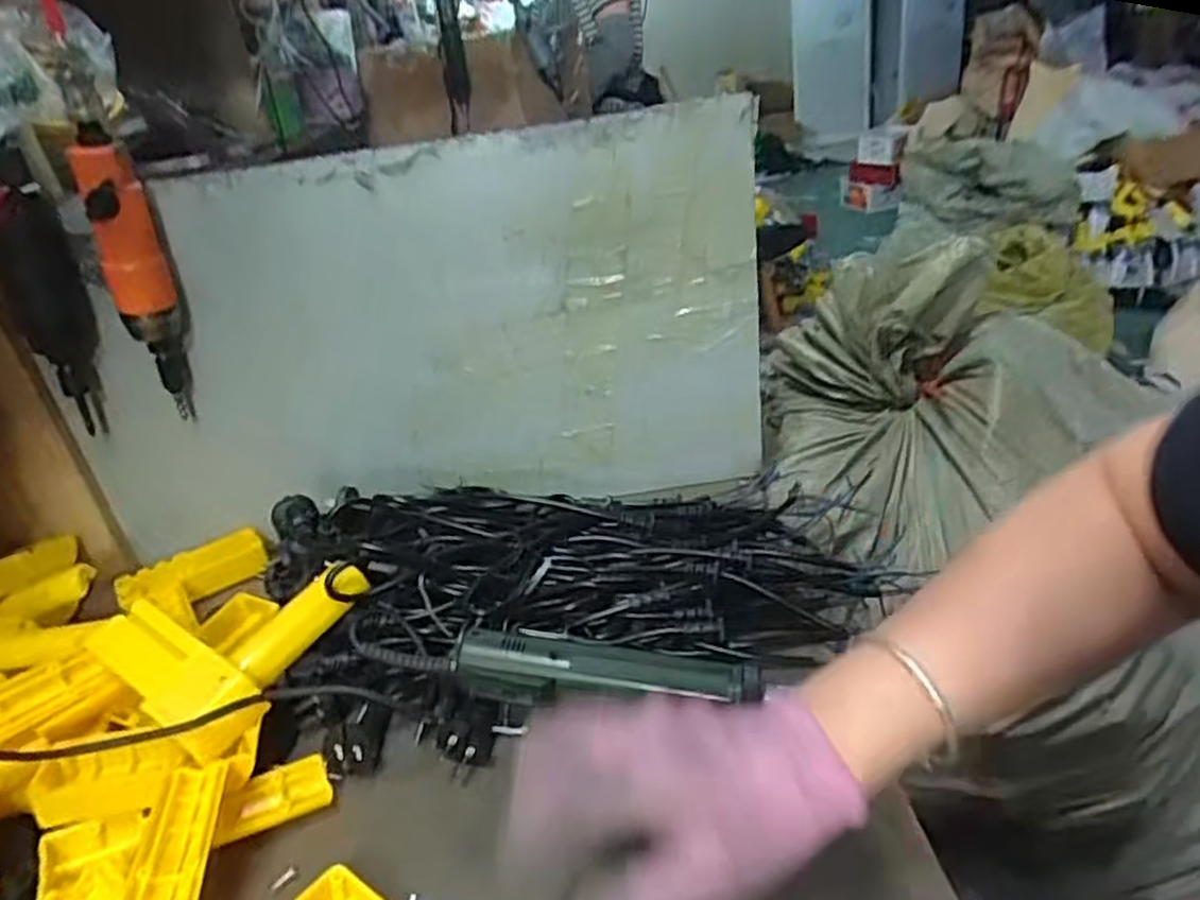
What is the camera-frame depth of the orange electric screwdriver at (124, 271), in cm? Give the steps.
Edges: (88, 122), (188, 419)
True size across the line of sight: about 23.1 cm
Size in pixels = sqrt((188 - 88)^2 + (419 - 122)^2) = 313 px
Focal length: about 780 px
Depth = focal length * true size / size in pixels = 780 * 23.1 / 313 = 57.6 cm
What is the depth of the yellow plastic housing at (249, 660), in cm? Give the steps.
Edges: (92, 751), (349, 565)
True size across the line of sight: about 20.6 cm
Size in pixels = sqrt((349 - 92)^2 + (751 - 565)^2) = 317 px
Depth = focal length * true size / size in pixels = 780 * 20.6 / 317 = 50.7 cm
